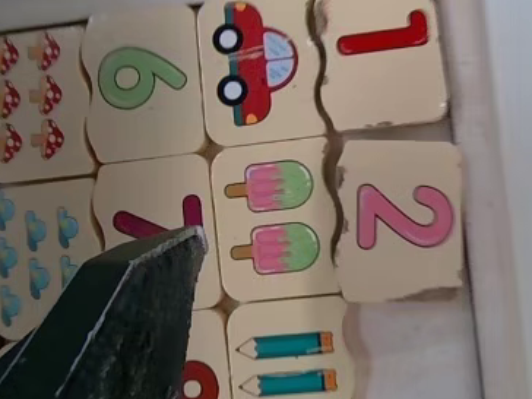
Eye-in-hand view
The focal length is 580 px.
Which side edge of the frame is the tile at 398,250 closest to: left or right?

Right

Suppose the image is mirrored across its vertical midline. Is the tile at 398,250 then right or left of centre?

Left

